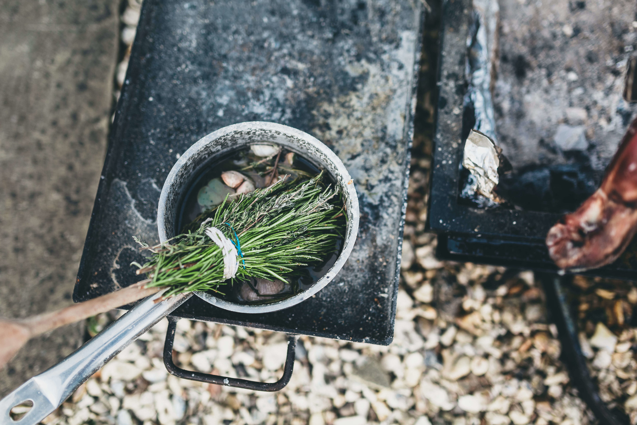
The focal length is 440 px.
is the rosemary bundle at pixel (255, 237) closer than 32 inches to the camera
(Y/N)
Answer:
Y
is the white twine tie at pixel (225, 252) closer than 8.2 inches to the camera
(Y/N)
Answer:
N
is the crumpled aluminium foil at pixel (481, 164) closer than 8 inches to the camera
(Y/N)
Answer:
N
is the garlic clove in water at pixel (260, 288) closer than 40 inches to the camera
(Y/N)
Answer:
Y
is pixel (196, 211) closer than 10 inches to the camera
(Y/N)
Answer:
N
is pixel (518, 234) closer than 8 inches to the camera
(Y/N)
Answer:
N
